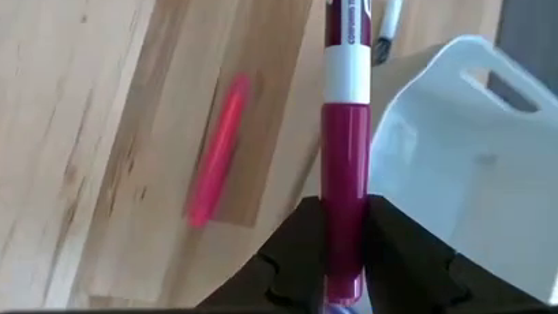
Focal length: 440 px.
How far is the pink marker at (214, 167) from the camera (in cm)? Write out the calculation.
Physical size ≈ 9.2 cm
Opposite edges: (197, 227), (242, 73)
Apparent size = √((242 - 197)² + (227 - 73)²) = 160 px
Distance = focal length · physical size / apparent size = 440 · 9.2 / 160 = 25.3 cm
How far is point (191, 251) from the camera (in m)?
0.248
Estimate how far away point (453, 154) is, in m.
0.314
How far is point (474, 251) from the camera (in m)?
0.291
